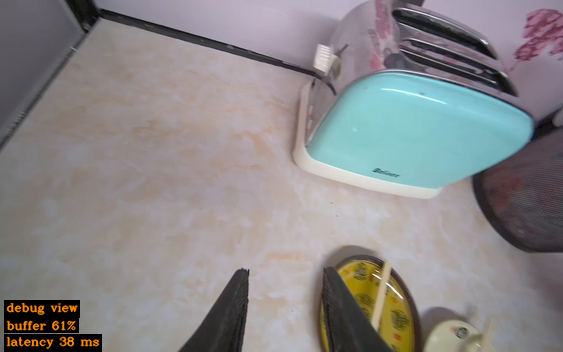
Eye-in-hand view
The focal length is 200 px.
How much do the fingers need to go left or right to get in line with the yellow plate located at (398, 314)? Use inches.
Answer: 6 right
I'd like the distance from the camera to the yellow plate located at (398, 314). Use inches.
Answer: 11
